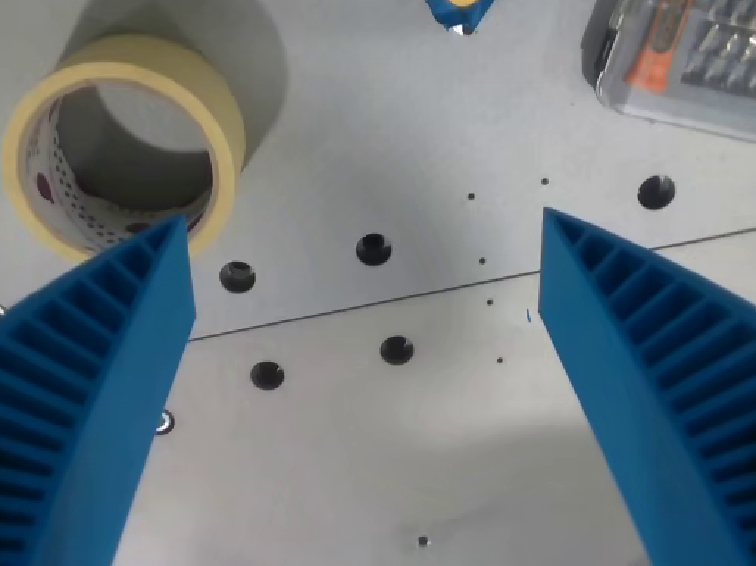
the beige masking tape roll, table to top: 0.053 m
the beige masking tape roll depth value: 0.386 m
